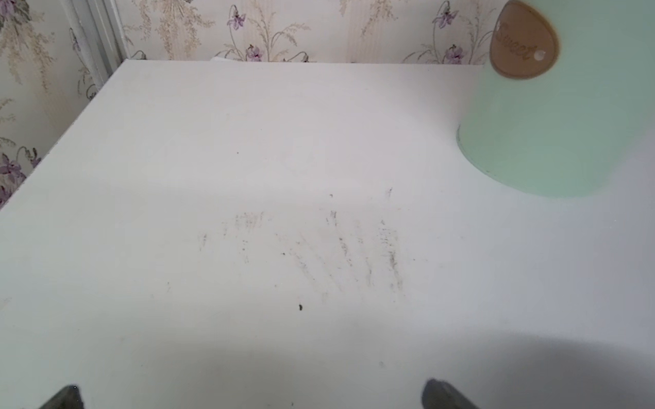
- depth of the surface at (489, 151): 28.2 cm
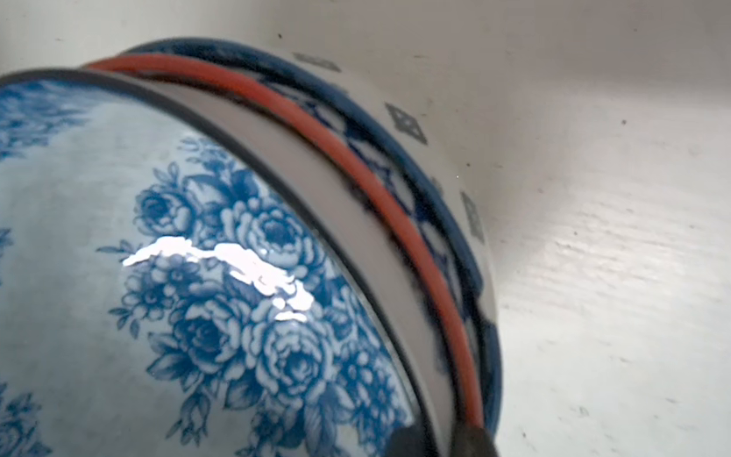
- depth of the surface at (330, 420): 14.5 cm
